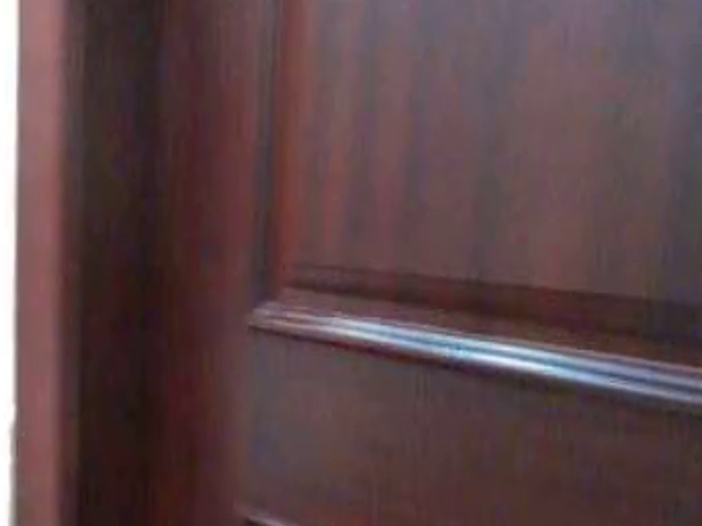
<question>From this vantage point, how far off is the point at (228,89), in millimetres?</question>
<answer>577 mm</answer>
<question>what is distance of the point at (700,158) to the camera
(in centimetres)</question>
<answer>38.9 cm</answer>
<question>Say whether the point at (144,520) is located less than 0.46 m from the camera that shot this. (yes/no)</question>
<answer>no</answer>
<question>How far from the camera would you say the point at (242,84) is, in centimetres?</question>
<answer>57.0 cm</answer>
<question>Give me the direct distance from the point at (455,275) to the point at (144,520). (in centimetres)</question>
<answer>35.6 cm</answer>
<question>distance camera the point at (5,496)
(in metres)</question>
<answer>0.590 m</answer>
